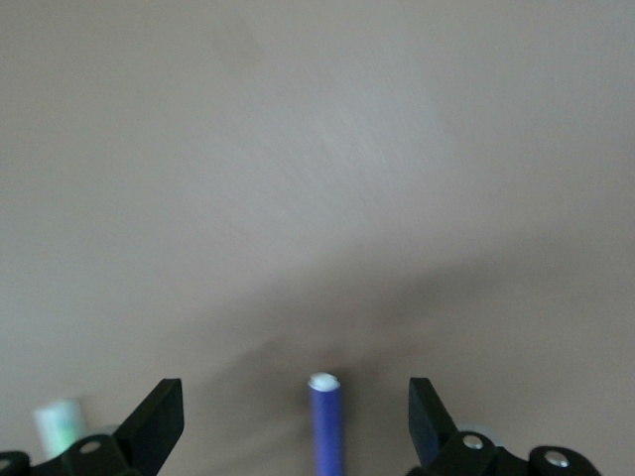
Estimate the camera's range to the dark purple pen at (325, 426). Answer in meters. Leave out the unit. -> 0.221
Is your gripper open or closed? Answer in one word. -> Open
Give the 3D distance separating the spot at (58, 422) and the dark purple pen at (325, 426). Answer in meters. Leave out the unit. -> 0.164
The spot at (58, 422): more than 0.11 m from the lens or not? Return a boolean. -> true
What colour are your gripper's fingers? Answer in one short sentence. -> The gripper's fingers are black.
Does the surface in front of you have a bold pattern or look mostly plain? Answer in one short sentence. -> It looks mostly plain, with soft shadows across it.
